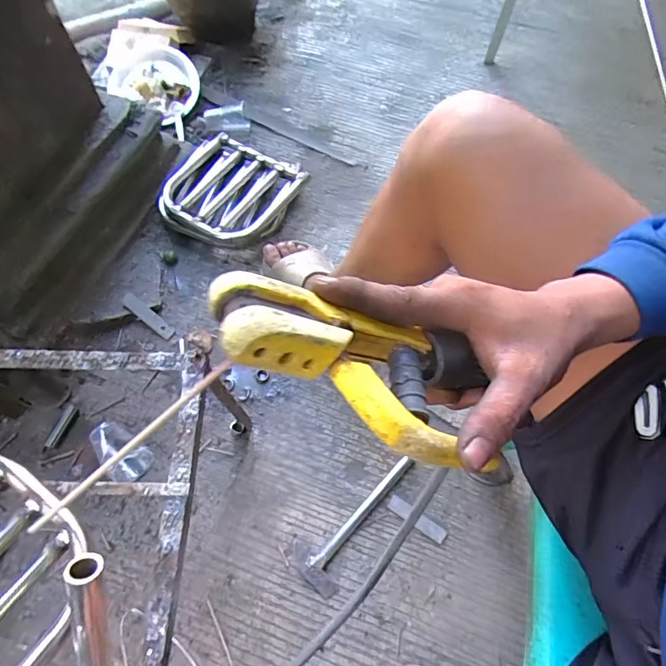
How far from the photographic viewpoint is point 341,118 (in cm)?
114.1

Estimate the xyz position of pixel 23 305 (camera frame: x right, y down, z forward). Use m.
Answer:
(-0.540, -0.049, 0.802)

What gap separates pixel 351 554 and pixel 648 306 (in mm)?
588

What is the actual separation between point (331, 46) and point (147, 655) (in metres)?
1.383

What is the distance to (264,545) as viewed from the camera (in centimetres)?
72.9

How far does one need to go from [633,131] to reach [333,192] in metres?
0.744

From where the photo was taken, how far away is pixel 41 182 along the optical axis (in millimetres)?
793

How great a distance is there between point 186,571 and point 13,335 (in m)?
0.496

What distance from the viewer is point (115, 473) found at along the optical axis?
0.743 metres

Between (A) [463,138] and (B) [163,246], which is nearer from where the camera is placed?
(A) [463,138]

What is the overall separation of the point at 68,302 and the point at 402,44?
3.592 feet

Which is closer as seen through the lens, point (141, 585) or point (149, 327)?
point (141, 585)

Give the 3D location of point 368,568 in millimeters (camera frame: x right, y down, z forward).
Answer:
(56, 367, 716)

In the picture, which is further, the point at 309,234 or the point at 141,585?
the point at 309,234

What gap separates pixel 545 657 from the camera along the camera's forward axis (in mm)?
432

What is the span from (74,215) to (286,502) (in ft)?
2.094

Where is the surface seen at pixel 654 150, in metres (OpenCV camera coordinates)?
(0.770, -0.437, 1.099)

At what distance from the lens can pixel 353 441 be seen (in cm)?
80.5

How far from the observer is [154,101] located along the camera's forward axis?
44.47 inches

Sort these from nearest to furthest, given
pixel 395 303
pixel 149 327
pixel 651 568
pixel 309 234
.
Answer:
1. pixel 395 303
2. pixel 651 568
3. pixel 149 327
4. pixel 309 234

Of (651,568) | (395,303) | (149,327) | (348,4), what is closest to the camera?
(395,303)

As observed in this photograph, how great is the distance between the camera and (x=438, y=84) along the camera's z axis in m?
1.215

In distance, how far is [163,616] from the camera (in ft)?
1.432
